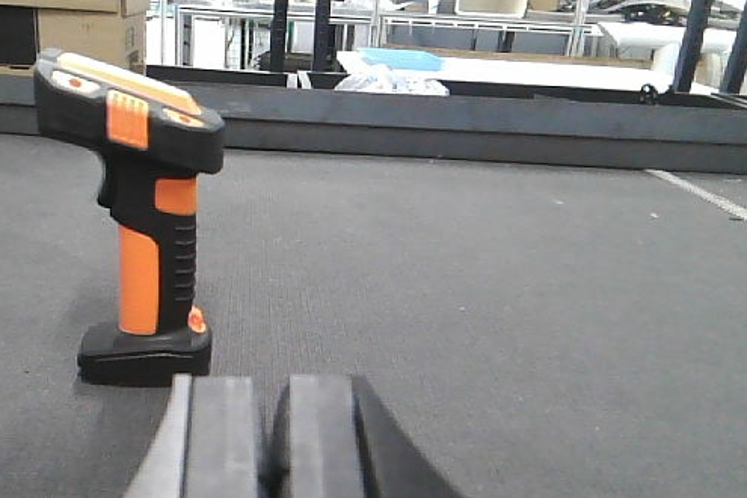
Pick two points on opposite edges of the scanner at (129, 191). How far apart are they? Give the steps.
True size ≈ 17.6 cm
Edge pixels: (129, 71), (129, 381)
Size in pixels = 381 - 71 = 310 px
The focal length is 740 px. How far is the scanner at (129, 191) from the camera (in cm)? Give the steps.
Distance from the camera = focal length × true size / size in pixels = 740 × 17.6 / 310 = 42.0 cm
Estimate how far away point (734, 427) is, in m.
0.429
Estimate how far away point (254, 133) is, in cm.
100.1
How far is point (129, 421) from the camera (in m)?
0.401
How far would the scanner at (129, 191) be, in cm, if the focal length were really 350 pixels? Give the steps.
Distance from the camera = focal length × true size / size in pixels = 350 × 17.6 / 310 = 19.9 cm
